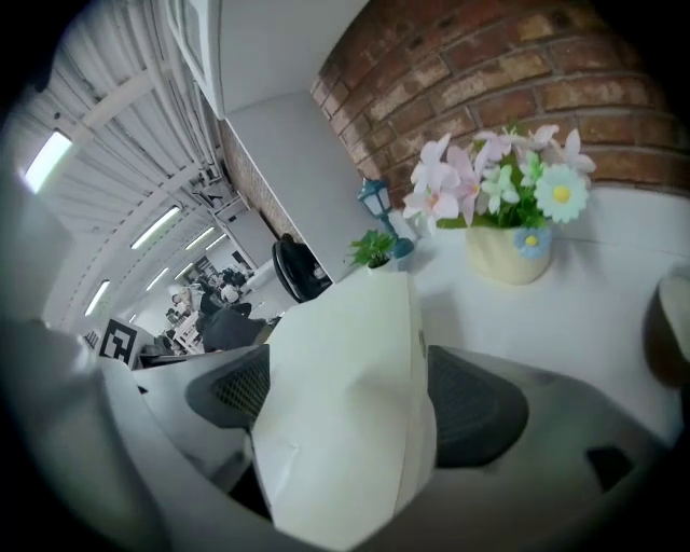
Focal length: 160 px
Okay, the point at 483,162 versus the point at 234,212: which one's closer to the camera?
The point at 483,162
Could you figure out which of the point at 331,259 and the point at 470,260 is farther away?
The point at 331,259
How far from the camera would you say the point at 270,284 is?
1.133 metres
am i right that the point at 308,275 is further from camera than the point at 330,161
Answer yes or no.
Yes
